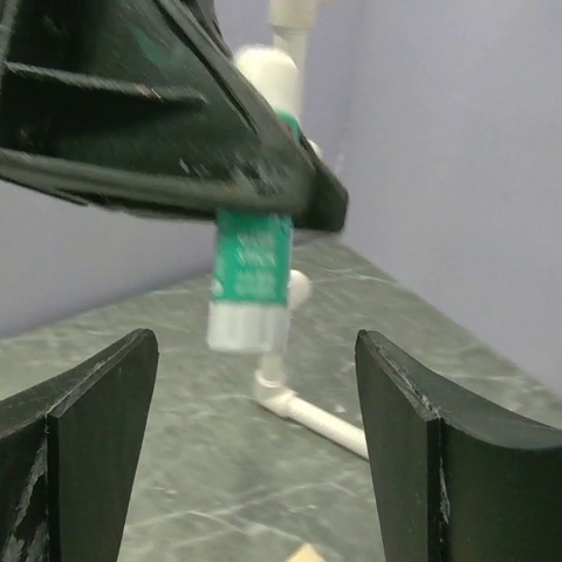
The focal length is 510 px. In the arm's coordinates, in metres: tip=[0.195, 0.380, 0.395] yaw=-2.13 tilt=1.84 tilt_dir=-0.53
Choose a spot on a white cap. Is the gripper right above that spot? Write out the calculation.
White cap: pixel (265, 64)
Spot straight below the gripper: (256, 342)
Gap right in the image ~ -0.004 m
Gap up in the image ~ 0.021 m
Image right, in the arm's axes = (cos(yaw), sin(yaw)) = (cos(-2.13), sin(-2.13)) = (-0.531, -0.848)
Image up, in the arm's axes = (-sin(yaw), cos(yaw)) = (0.848, -0.531)
Move = gap right * image right + gap up * image up = -0.004 * (-0.531, -0.848) + 0.021 * (0.848, -0.531) = (0.020, -0.008) m
New position = tip + move = (0.195, 0.380) + (0.020, -0.008) = (0.215, 0.372) m
Distance to move = sqrt(0.020**2 + (-0.008)**2) = 0.022 m
Lined up (within 0.02 m)? 0.022 >= 0.02, so no
